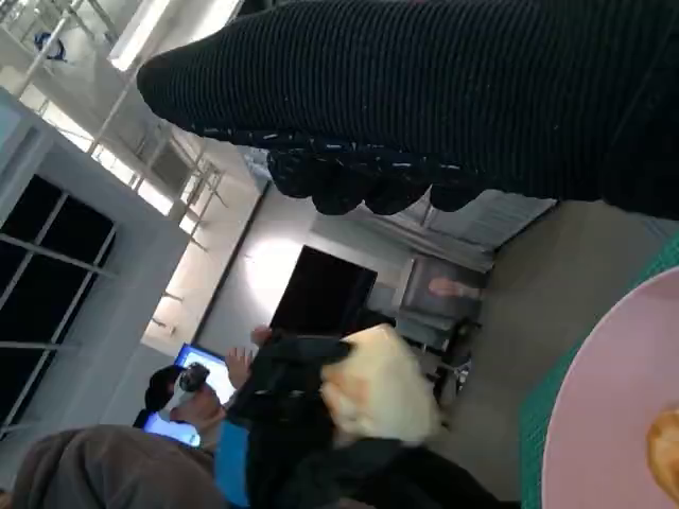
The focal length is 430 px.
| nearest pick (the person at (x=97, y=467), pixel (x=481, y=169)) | Pixel (x=481, y=169). |
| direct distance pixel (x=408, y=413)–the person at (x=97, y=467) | 62.0cm. |
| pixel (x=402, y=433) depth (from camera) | 15.8cm. |
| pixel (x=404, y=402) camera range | 15.8cm. |
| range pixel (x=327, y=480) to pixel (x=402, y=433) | 4.2cm. |
